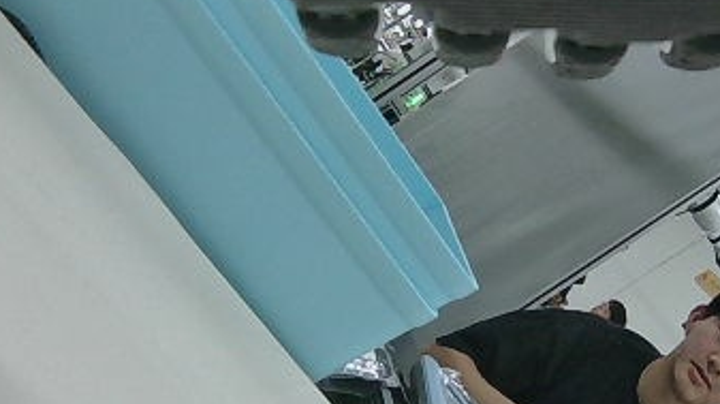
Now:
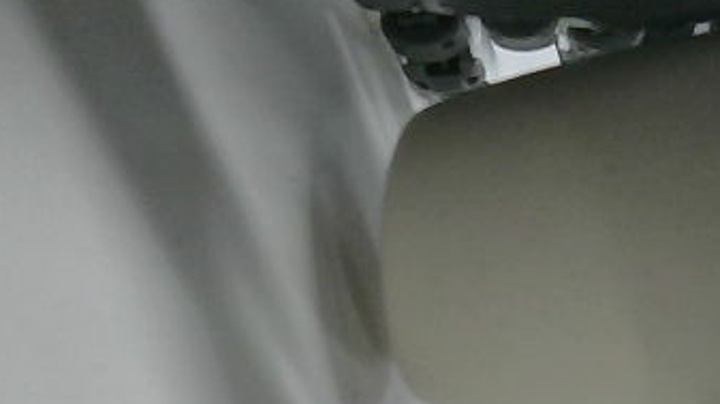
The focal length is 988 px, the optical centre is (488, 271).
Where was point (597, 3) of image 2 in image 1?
on the gripper
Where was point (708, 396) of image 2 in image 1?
out of view
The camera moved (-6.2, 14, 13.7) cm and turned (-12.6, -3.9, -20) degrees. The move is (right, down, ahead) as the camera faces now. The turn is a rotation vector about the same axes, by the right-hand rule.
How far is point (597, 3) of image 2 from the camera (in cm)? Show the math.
In image 1: it moves with the camera, so can't triangulate
Depth ≈ 10.7 cm
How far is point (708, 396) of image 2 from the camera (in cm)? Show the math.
In image 1: out of view, so can't triangulate
Depth ≈ 11.1 cm
